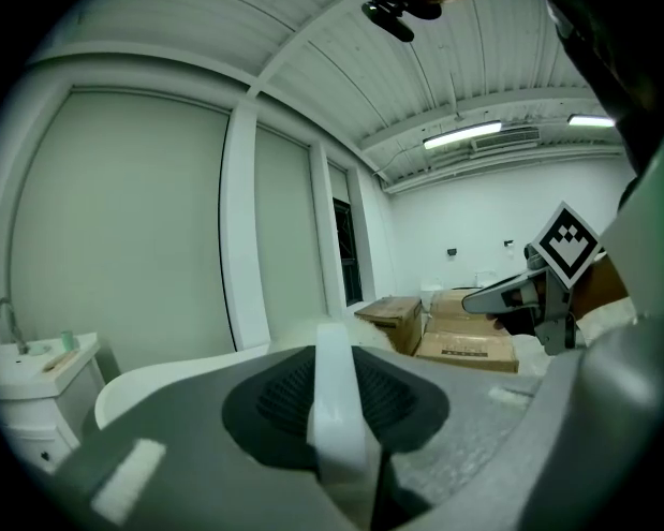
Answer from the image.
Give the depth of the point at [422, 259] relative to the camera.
292.4 cm
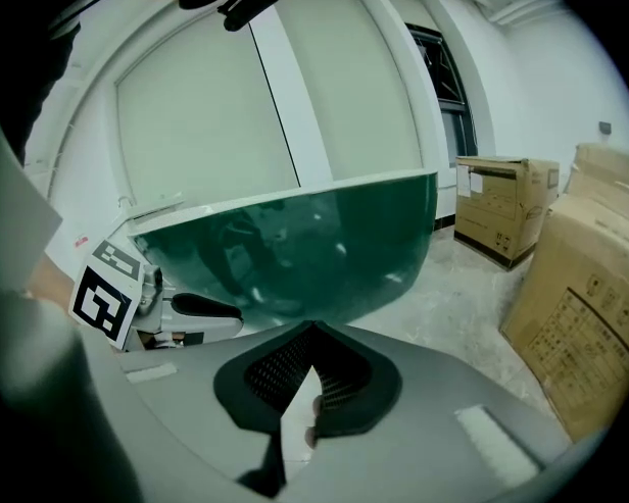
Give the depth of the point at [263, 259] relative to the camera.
34.1 cm
